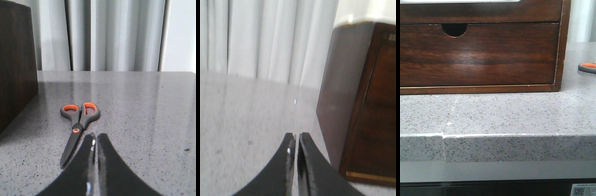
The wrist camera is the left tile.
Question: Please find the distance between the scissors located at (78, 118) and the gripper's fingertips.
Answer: about 9.8 inches

